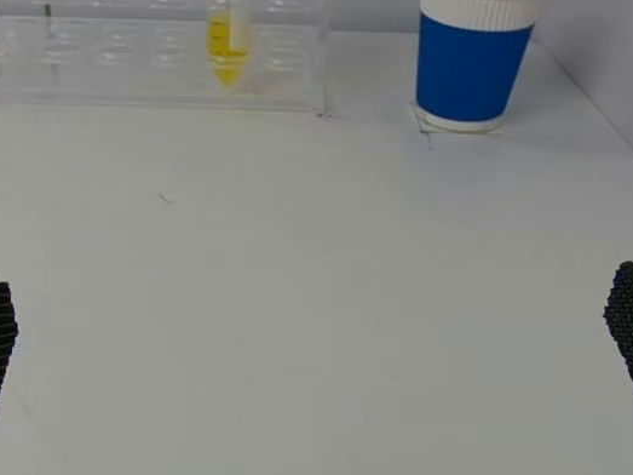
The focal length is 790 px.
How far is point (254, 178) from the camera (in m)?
0.45
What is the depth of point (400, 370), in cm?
32.6
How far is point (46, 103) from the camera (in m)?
0.52
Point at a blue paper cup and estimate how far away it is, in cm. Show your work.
Pixel: (478, 22)
Opposite edges: (419, 42), (524, 47)
Apparent size = √((524 − 419)² + (47 − 42)²) = 105 px
Physical size ≈ 6.3 cm
Distance from the camera = focal length × physical size / apparent size = 790 × 6.3 / 105 = 47.4 cm
